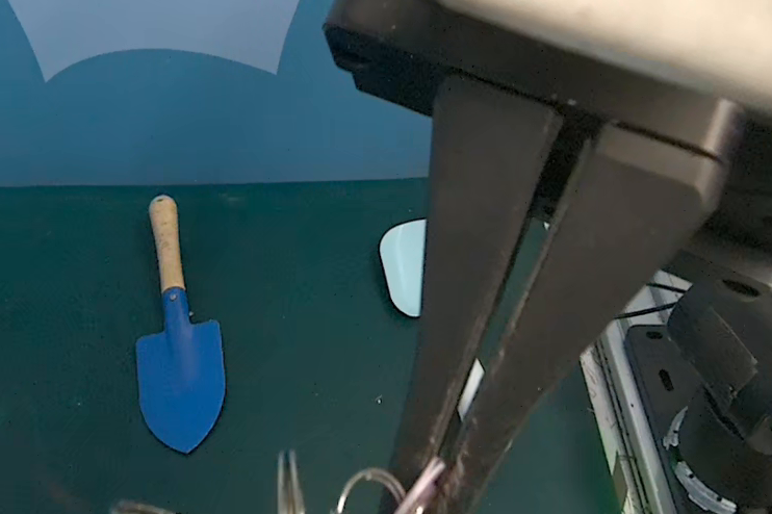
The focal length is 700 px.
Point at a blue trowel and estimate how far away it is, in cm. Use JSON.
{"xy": [181, 369], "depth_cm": 48.6}
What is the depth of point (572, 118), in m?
0.12
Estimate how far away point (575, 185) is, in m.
0.12
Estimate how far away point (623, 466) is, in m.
0.43
